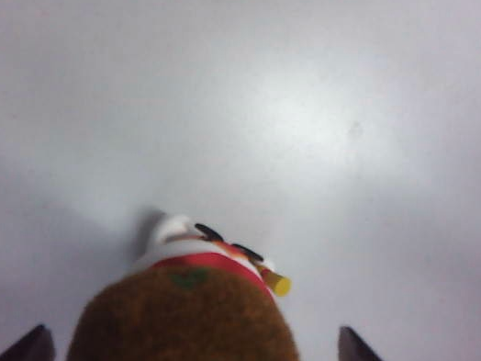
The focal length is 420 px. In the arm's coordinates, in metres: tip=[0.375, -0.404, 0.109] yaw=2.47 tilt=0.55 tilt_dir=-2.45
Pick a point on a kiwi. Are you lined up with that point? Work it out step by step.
Kiwi: at (184, 331)
Spot straight below the gripper: (192, 332)
Gap right in the image ≈ -0.002 m
Gap up in the image ≈ 0.009 m
Image right, in the arm's axes = (cos(yaw), sin(yaw)) = (cos(2.47), sin(2.47)) = (-0.783, 0.622)
Image up, in the arm's axes = (-sin(yaw), cos(yaw)) = (-0.622, -0.783)
Move = gap right * image right + gap up * image up = -0.002 * (-0.783, 0.622) + 0.009 * (-0.622, -0.783) = (-0.004, -0.008) m
Target = tip + move = (0.375, -0.404) + (-0.004, -0.008) = (0.371, -0.412) m
Distance to move = sqrt((-0.004)^2 + (-0.008)^2) = 0.009 m
Lined up (within 0.02 m)? 0.009 < 0.02, so yes
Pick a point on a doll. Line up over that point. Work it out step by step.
Doll: at (208, 252)
Spot straight below the gripper: (192, 332)
Gap right in the image ≈ 0.006 m
Gap up in the image ≈ 0.011 m
Image right, in the arm's axes = (cos(yaw), sin(yaw)) = (cos(2.47), sin(2.47)) = (-0.783, 0.622)
Image up, in the arm's axes = (-sin(yaw), cos(yaw)) = (-0.622, -0.783)
Move = gap right * image right + gap up * image up = 0.006 * (-0.783, 0.622) + 0.011 * (-0.622, -0.783) = (-0.012, -0.005) m
Target = tip + move = (0.375, -0.404) + (-0.012, -0.005) = (0.363, -0.409) m
Distance to move = sqrt((-0.012)^2 + (-0.005)^2) = 0.013 m
Already lined up (within 0.02 m)? 0.013 < 0.02, so yes
